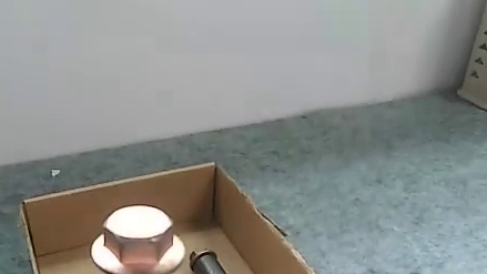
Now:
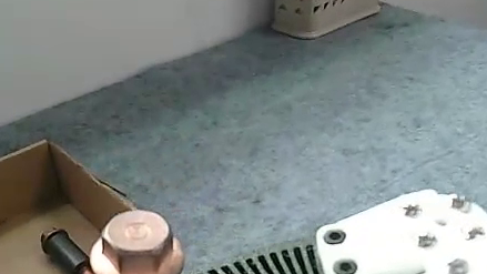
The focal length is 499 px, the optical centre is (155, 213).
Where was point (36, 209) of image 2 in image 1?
[188, 225]
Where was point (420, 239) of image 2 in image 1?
out of view
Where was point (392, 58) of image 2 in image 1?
out of view
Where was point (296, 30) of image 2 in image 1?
[485, 101]
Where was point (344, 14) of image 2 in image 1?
out of view
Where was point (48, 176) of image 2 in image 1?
[205, 197]
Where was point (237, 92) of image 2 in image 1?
[408, 154]
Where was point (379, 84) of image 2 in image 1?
out of view
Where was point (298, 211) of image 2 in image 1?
out of view
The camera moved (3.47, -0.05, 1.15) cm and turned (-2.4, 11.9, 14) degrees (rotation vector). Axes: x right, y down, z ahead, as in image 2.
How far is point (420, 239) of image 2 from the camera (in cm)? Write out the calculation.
Match in image 1: out of view, so can't triangulate
Depth by eye ≈ 11.2 cm
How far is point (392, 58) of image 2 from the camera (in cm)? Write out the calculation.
Match in image 1: out of view, so can't triangulate
Depth by eye ≈ 55.5 cm
